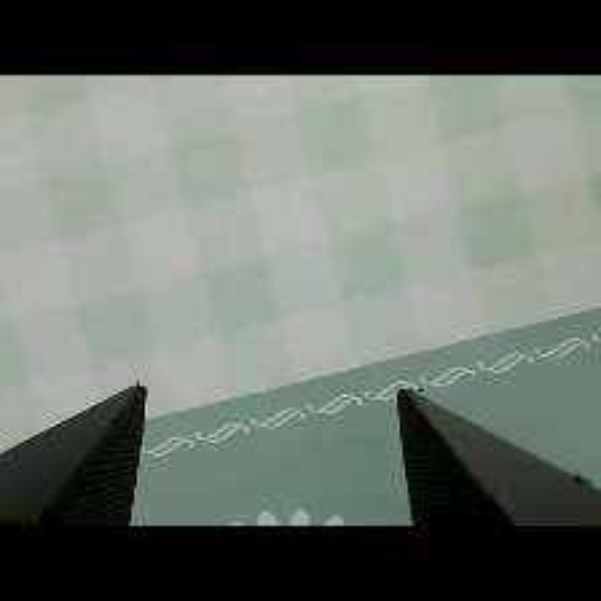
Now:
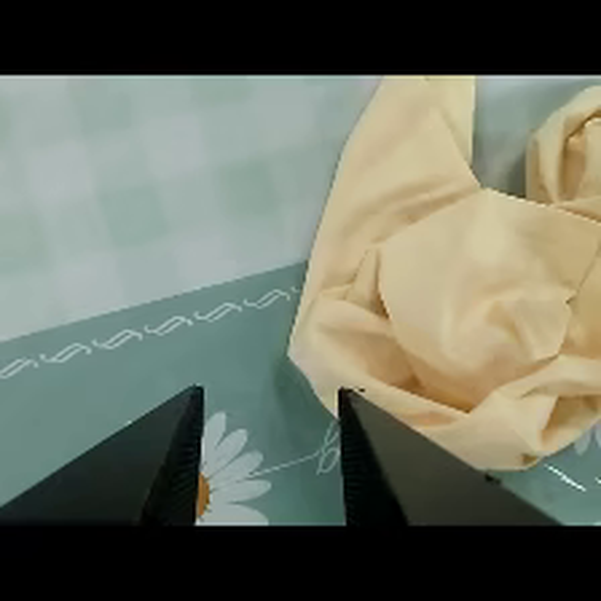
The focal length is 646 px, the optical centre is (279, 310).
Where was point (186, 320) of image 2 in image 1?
[306, 412]
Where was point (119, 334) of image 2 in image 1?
[232, 425]
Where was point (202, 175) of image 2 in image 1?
[327, 249]
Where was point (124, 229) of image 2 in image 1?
[240, 310]
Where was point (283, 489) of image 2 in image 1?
out of view
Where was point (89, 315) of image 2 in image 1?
[201, 404]
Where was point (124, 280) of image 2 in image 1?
[239, 366]
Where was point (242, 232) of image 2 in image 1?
[372, 313]
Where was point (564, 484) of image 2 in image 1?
out of view
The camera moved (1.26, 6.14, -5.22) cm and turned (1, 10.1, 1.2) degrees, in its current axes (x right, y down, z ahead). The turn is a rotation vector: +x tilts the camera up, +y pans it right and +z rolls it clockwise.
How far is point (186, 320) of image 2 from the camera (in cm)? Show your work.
Match in image 1: (306, 412)
Lens distortion: small
Corrected for the turn = (306, 412) rotated by (-1, -10.1, -1.2) degrees = (194, 425)
Disparity in y = 425 - 320 = 105 px
Pixels from centre = 425 - 310 = 115 px
Depth = (focal length * move down - pixels from centre * move ahead) / disparity = (646 * 6.14 - 115 * (-5.22)) / 105 = (3966.44 - (-600.3)) / 105 = 4566.74 / 105 = 43.5 cm
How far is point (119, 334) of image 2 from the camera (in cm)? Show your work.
Match in image 1: (232, 425)
Lens distortion: small
Corrected for the turn = (232, 425) rotated by (-1, -10.1, -1.2) degrees = (117, 442)
Disparity in y = 442 - 334 = 108 px
Pixels from centre = 442 - 310 = 132 px
Depth = (focal length * move down - pixels from centre * move ahead) / disparity = (646 * 6.14 - 132 * (-5.22)) / 108 = (3966.44 - (-689.04)) / 108 = 4655.48 / 108 = 43.1 cm
